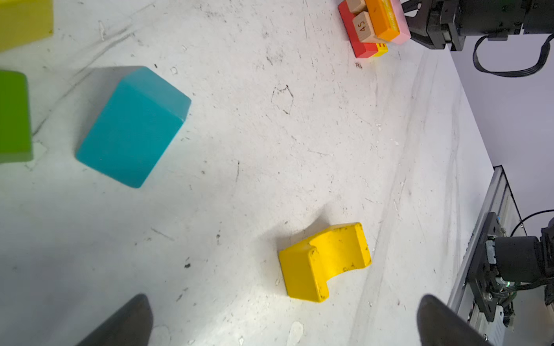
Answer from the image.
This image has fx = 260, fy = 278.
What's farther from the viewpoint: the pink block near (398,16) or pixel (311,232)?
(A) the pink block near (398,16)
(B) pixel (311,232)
(A)
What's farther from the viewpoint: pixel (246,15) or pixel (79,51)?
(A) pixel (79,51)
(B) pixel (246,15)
(B)
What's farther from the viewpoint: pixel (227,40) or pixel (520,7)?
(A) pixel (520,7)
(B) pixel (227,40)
(A)
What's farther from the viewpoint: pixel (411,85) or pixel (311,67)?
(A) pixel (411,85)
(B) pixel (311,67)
(A)
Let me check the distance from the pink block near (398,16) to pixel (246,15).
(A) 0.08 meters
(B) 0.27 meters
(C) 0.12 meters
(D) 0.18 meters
(D)
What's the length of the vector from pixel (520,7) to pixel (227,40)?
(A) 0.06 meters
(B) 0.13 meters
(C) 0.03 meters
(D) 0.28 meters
(D)
